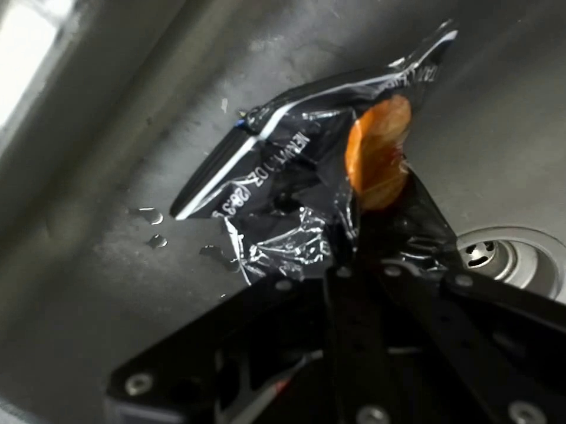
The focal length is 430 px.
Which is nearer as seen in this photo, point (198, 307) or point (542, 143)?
point (542, 143)

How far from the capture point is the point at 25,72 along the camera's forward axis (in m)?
0.12

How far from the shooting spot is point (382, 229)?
15.0 cm

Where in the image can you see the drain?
(526, 262)

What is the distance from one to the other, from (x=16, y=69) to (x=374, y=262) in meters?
0.12

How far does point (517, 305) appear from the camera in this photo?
0.367 feet

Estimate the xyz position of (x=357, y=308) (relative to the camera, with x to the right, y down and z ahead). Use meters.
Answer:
(0.018, 0.023, 0.105)

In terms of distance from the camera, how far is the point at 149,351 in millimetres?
95

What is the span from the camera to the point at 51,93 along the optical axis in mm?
128

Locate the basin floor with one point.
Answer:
(520, 130)

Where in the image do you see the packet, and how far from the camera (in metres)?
[290,171], 0.147 metres

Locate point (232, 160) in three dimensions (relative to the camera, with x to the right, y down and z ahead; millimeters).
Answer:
(-17, -18, 147)

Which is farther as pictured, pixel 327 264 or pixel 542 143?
pixel 542 143

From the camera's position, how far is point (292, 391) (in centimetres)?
8.7

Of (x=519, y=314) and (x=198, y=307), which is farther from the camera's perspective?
(x=198, y=307)

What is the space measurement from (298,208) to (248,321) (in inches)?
2.17

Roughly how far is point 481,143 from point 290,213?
159mm

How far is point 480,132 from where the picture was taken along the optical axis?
0.830 ft

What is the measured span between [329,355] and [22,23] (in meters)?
0.11

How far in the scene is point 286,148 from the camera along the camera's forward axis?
14.4 cm
